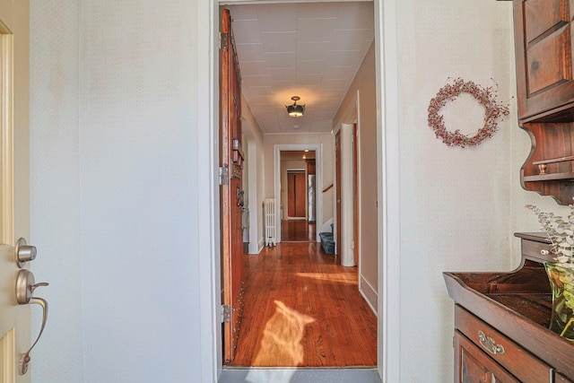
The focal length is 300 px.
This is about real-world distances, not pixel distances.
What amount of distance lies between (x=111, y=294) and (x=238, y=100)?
5.19ft

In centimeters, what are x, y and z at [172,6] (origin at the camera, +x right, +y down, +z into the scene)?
(-59, -95, 156)

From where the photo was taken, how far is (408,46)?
5.07 feet

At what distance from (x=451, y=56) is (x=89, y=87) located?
188 cm

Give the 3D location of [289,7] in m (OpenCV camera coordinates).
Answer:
(0.02, -1.31, 2.14)

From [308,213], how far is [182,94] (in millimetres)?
10486

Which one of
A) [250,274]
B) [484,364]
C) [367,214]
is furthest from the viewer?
[250,274]

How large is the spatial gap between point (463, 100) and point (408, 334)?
1.22m

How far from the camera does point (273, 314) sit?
103 inches

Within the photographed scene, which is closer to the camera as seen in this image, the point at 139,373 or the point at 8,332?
the point at 8,332

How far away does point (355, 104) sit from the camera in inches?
136

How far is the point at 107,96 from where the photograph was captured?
156 cm

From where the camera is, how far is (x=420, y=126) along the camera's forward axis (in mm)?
1544

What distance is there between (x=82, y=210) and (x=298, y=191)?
36.3ft

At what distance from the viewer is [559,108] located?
3.40 feet

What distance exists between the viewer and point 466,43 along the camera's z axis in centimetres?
155

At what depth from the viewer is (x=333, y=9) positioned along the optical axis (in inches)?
84.4

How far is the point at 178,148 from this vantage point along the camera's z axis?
1.55 m

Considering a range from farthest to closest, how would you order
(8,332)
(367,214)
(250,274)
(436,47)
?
(250,274) → (367,214) → (436,47) → (8,332)

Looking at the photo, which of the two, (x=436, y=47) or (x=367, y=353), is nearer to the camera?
(x=436, y=47)

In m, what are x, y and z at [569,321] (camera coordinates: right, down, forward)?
(0.77, 0.35, 0.82)

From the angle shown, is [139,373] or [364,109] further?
[364,109]

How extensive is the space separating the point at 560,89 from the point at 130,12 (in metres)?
1.91
